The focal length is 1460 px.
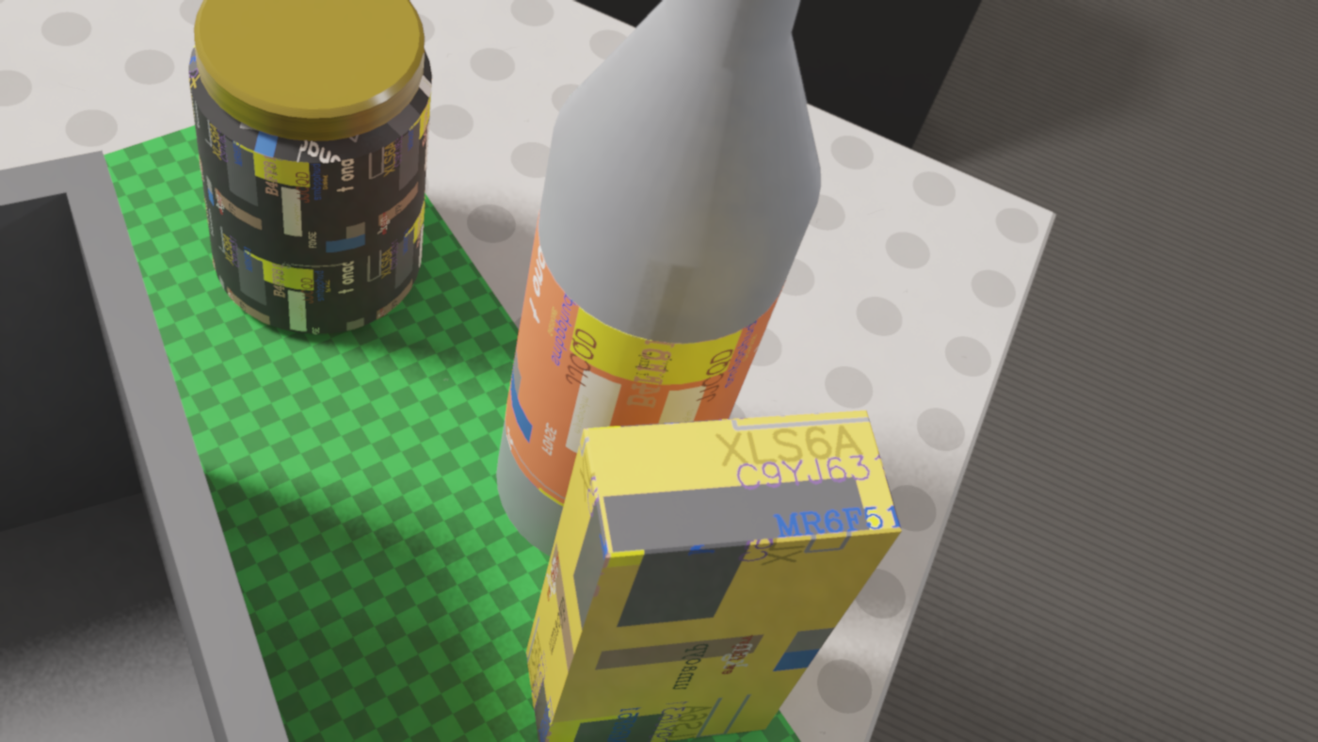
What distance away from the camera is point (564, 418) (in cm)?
46.1

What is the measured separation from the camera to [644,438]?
386 mm

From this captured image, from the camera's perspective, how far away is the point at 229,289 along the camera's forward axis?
56.2 centimetres

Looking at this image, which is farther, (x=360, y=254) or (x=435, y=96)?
(x=435, y=96)

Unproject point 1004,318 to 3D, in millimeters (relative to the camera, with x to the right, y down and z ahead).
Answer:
(150, -23, 636)

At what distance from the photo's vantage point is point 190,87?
0.489m

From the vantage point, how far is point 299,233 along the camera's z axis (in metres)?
0.512

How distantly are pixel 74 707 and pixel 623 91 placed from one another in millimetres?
276

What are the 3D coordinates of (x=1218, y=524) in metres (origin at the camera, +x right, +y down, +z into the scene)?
(0.632, 0.173, 1.650)

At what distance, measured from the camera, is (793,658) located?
456mm

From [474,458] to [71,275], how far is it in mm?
183

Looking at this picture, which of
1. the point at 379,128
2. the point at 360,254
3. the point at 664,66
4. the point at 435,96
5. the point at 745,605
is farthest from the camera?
the point at 435,96

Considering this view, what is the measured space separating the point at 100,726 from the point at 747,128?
0.289 metres

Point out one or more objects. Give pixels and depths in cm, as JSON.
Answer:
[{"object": "box", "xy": [702, 572], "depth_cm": 38.6}]

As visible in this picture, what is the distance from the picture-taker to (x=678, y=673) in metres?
0.449

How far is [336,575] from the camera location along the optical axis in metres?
0.518

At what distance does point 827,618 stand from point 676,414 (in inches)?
3.01

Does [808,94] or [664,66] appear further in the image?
[808,94]
